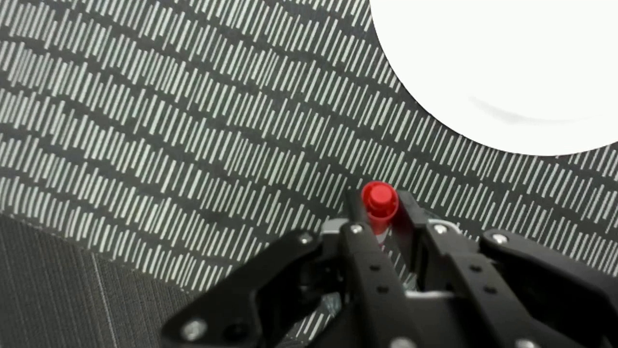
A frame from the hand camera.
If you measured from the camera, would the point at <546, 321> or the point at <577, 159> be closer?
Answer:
The point at <546, 321> is closer to the camera.
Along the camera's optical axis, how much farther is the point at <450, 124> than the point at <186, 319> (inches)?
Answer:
Roughly 7.2 in farther from the camera.
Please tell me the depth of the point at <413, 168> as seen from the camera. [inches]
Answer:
It's 10.7 in away.
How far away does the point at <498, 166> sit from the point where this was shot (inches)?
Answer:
Estimated at 10.6 in.
